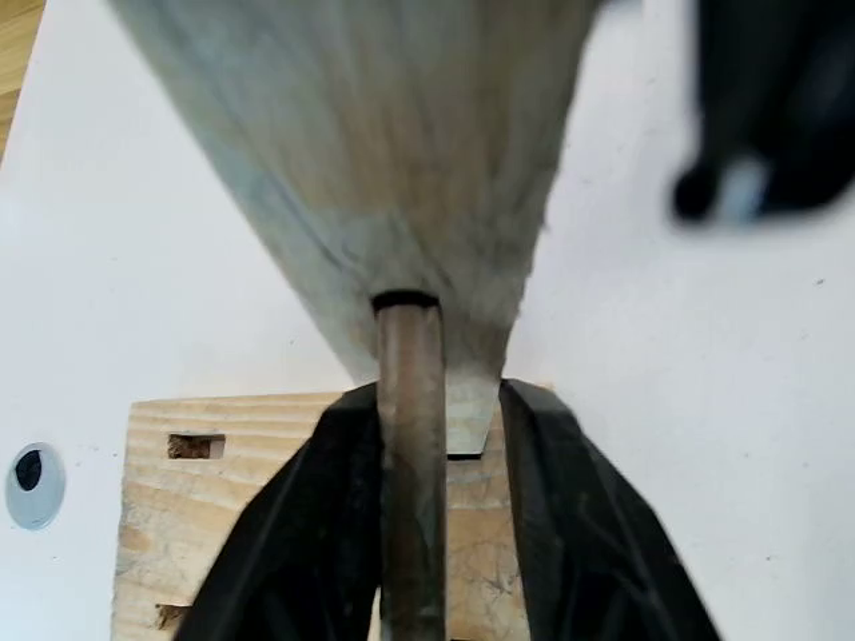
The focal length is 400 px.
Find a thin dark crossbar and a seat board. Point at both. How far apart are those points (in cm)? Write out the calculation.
Thin dark crossbar: at (410, 440), depth ≈ 7.3 cm
Seat board: at (174, 516), depth ≈ 17.0 cm
Difference in the image plane ≈ 11.9 cm
Depth difference = 17.0 − 7.3 = 9.7 cm
Distance = √(difference in the image plane² + depth difference²) = √(11.9² + 9.7²) = 15.4 cm
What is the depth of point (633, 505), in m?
0.060
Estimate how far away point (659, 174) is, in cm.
19.5
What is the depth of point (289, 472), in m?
0.063
